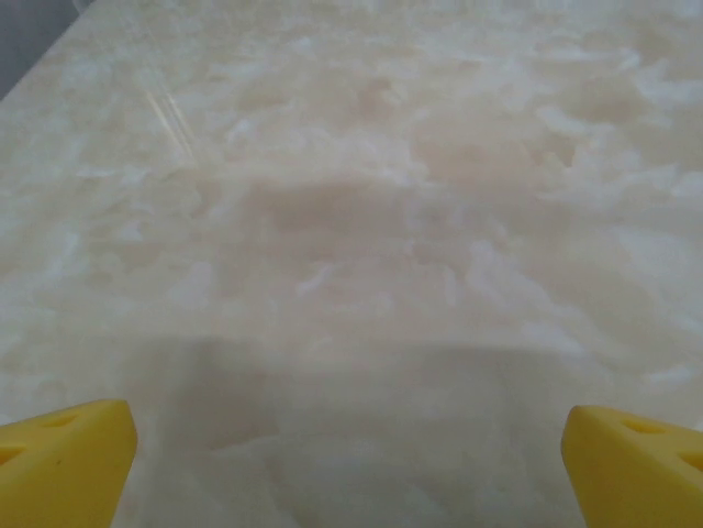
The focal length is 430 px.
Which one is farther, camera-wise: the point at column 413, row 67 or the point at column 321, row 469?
The point at column 413, row 67
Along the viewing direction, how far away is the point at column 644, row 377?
13.1 cm
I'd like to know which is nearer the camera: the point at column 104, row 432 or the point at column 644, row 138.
The point at column 104, row 432
